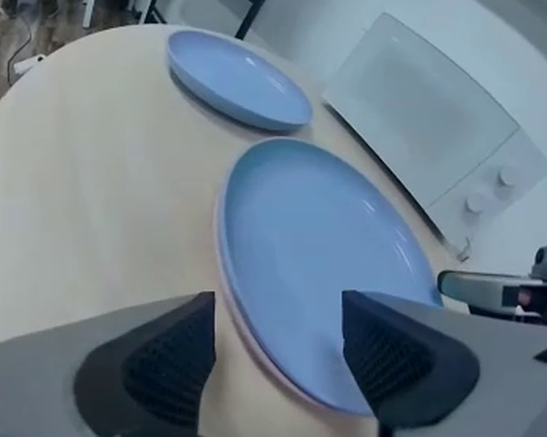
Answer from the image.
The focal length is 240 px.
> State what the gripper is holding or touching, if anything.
Nothing clearly held; the fingers are open around a plate's edge
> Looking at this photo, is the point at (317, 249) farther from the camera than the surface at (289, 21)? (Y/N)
N
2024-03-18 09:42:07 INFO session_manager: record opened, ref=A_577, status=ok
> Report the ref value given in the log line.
The ref value is A_577.
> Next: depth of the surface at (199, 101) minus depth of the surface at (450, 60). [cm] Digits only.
-5.2
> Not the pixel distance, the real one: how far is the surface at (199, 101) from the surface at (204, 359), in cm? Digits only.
27.1
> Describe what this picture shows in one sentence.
A gripper with two dark ridged fingers is positioned over blue plates on a light-coloured table, with a white microwave-like appliance nearby.
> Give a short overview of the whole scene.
The view looks down at a pale tabletop with a blue plate stacked on a pinkish one and another blue plate further back. A white appliance with two round knobs stands to the right, and two dark gripper fingers reach in from the bottom. Part of another device shows at the right edge, and some floor is visible in the top left corner.
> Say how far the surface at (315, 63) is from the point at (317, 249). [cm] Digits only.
104.0
